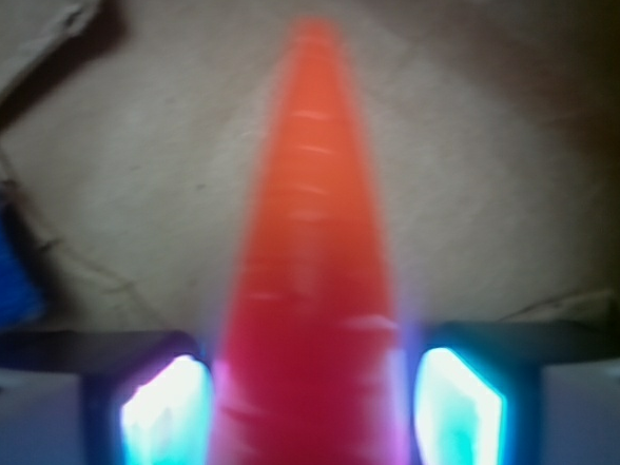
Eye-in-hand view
From where the picture was taken, point 526,117 is about 6 cm away.
The depth of point 123,227 is 7 cm.
The distance separating point 526,175 and point 123,227 is roughly 8 cm.
A string stretched from point 134,20 to point 7,42 would measure 3 cm.
